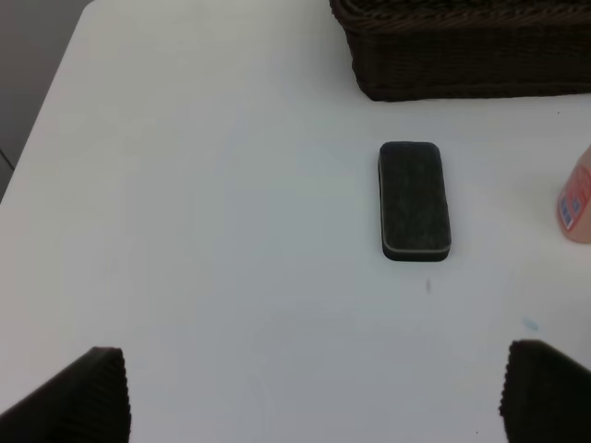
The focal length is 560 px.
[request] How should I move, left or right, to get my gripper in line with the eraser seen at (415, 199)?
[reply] right
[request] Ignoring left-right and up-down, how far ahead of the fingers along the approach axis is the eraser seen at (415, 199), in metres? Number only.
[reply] 0.309
